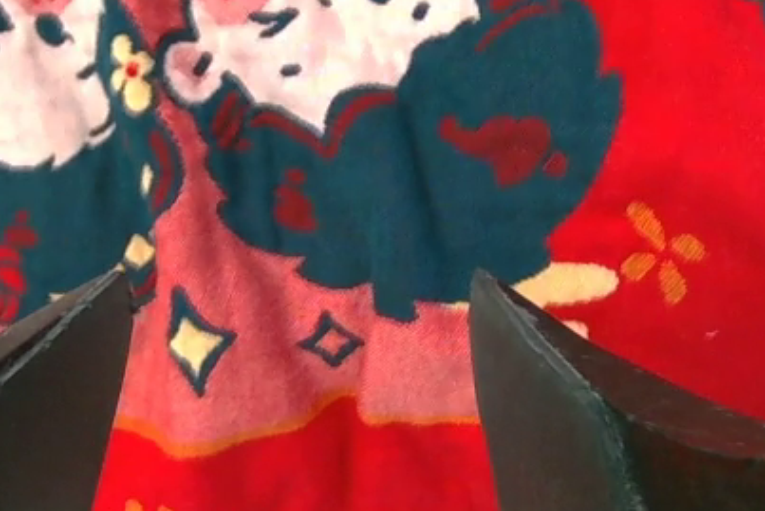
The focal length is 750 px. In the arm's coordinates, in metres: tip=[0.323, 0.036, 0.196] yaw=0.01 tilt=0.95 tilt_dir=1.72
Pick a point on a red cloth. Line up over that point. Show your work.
Red cloth: at (555, 21)
Where the gripper would land: (370, 273)
Offset right in the image: about 0.060 m
Offset up in the image: about 0.078 m
Image right, in the arm's axes = (cos(yaw), sin(yaw)) = (cos(0.01), sin(0.01)) = (1.000, 0.010)
Image up, in the arm's axes = (-sin(yaw), cos(yaw)) = (-0.010, 1.000)
Move = offset right * image right + offset up * image up = 0.060 * (1.000, 0.010) + 0.078 * (-0.010, 1.000) = (0.059, 0.079) m
New position = tip + move = (0.323, 0.036) + (0.059, 0.079) = (0.382, 0.115) m
Distance to move = sqrt(0.059^2 + 0.079^2) = 0.099 m
Lined up already (within 0.02 m)? 0.099 >= 0.02, so no
